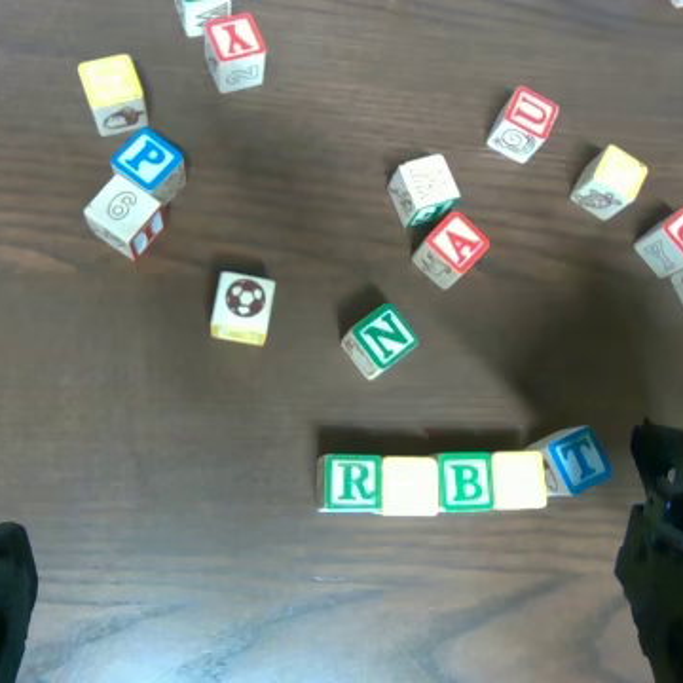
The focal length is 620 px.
If you were moving the blue-bordered cube at (147, 160) instead, would you move it right or left, as the camera sees it, to put it dead centre? -> right
Cropping steadily from the left border, which object starts losing pixels first: the pale block at (408, 473) or the blue-bordered cube at (147, 160)? -> the blue-bordered cube
Using the usual image convention with the origin at the top-left corner, which has a greater row index: the blue-bordered cube at (147, 160) or the pale block at (408, 473)? -> the pale block
